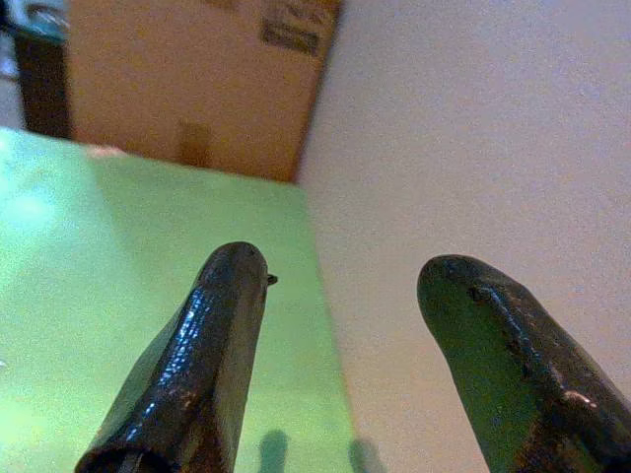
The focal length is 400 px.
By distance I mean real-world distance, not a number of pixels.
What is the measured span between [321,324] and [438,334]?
0.284m

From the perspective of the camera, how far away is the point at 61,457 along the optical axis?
0.754 ft

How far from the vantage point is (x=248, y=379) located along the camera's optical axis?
0.080m

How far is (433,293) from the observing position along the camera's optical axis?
0.096 meters

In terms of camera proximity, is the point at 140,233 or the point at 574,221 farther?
the point at 140,233

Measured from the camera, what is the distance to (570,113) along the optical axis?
6.26 inches

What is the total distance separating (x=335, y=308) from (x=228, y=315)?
301 mm

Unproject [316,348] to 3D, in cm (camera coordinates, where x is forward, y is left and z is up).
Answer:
(34.6, 0.0, -10.0)

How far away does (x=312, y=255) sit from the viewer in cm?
46.0

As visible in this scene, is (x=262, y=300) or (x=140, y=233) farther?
(x=140, y=233)

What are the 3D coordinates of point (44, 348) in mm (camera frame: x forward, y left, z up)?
(281, 194, -82)

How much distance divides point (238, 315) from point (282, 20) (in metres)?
0.515

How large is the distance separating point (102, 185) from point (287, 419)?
1.167 ft

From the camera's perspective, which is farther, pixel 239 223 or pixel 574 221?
pixel 239 223

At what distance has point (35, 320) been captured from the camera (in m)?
0.298

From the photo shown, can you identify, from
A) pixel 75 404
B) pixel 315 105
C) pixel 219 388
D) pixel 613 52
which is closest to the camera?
pixel 219 388

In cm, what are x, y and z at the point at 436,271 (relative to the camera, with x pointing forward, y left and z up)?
(9.3, -2.8, -0.9)

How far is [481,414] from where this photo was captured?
0.077 m

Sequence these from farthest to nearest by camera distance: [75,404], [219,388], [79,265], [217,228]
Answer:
[217,228] → [79,265] → [75,404] → [219,388]

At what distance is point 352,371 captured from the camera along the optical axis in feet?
0.993

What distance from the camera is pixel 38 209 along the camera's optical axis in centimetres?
40.7

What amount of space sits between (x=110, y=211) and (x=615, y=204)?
0.446 metres

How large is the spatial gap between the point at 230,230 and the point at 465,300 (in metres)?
0.407
